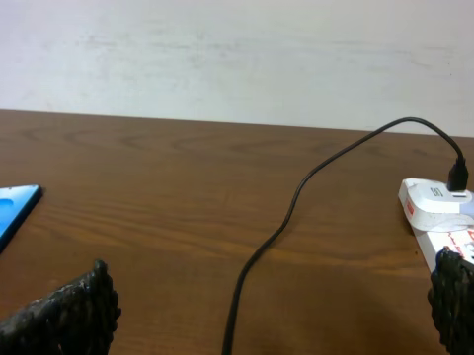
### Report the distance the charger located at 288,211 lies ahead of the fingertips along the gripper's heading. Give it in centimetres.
The charger located at 288,211 is 26.6 cm ahead.

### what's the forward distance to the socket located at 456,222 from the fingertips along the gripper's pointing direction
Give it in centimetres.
20.0 cm.

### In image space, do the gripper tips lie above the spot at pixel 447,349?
Yes.

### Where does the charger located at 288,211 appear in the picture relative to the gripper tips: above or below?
The charger located at 288,211 appears above the gripper tips in the picture.

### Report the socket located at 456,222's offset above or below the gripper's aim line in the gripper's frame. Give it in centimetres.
In the gripper frame, the vertical correction needed to align with the socket located at 456,222 is 10.3 cm down.

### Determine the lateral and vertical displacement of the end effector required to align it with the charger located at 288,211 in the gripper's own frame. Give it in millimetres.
Move 27 mm to the right and 131 mm down.

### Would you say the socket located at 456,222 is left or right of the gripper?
Hmm, right.

